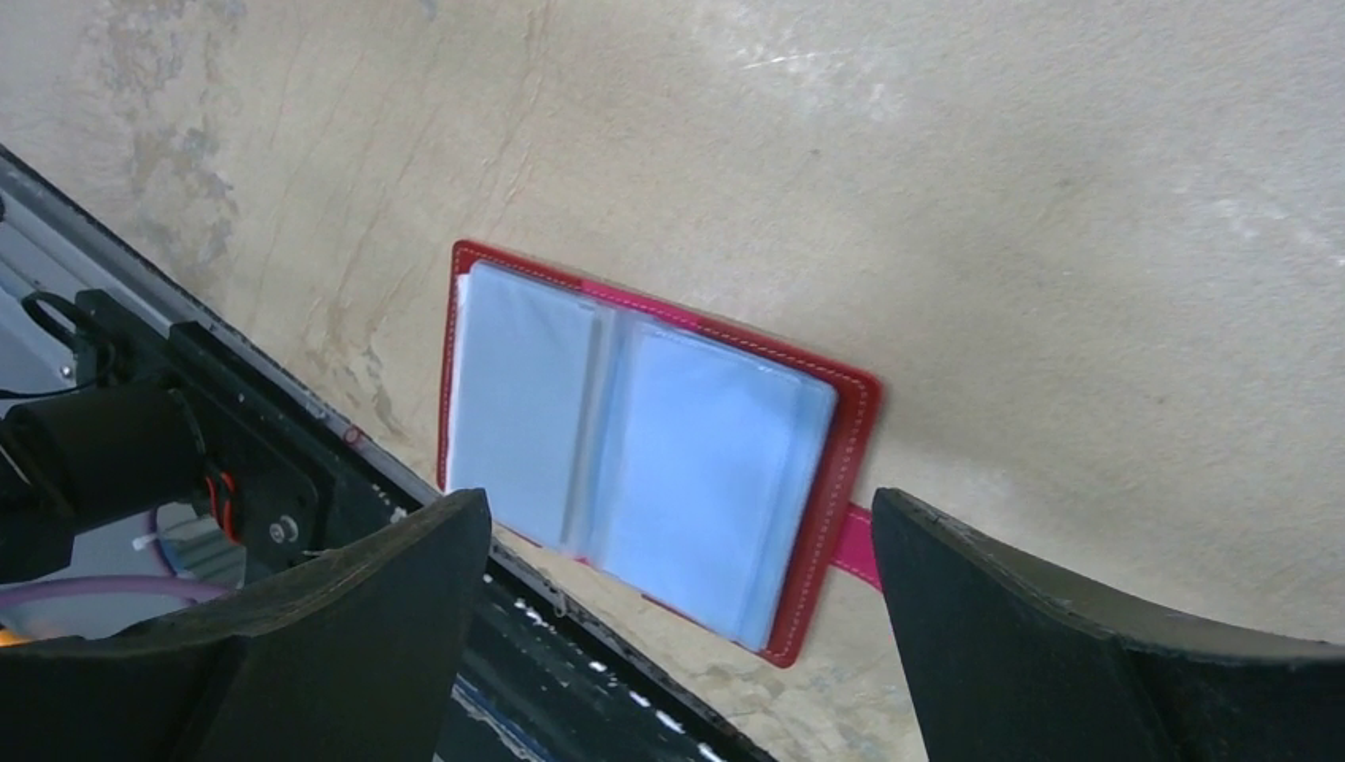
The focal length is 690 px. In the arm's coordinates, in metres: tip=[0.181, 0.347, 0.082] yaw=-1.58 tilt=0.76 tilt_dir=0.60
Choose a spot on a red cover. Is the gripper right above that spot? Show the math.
Red cover: at (828, 515)
Where the gripper would land: (777, 442)
Offset right in the picture ~ 0.014 m
Offset up in the picture ~ -0.022 m
Picture right, in the arm's axes = (cos(yaw), sin(yaw)) = (cos(-1.58), sin(-1.58)) = (-0.009, -1.000)
Picture up, in the arm's axes = (-sin(yaw), cos(yaw)) = (1.000, -0.009)
Move = offset right * picture right + offset up * picture up = 0.014 * (-0.009, -1.000) + (-0.022) * (1.000, -0.009) = (-0.022, -0.014) m
New position = tip + move = (0.181, 0.347) + (-0.022, -0.014) = (0.159, 0.333) m
Length of the move = sqrt((-0.022)**2 + (-0.014)**2) = 0.026 m
Lined up (within 0.02 m)? 0.026 >= 0.02, so no
